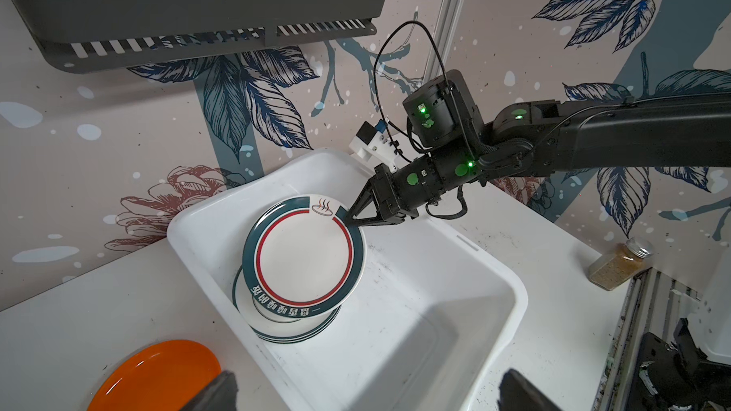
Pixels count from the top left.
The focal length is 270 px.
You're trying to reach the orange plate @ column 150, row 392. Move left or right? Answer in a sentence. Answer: Measured against the claw, the orange plate @ column 150, row 392 lies left.
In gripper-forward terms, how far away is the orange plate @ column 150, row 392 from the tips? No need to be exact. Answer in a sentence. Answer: Counting only the direction the gripper points, the orange plate @ column 150, row 392 is ahead of the jaw tips by 0.17 metres.
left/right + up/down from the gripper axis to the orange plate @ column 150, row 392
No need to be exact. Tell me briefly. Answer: You'd move 0.28 metres left and 0.26 metres down.
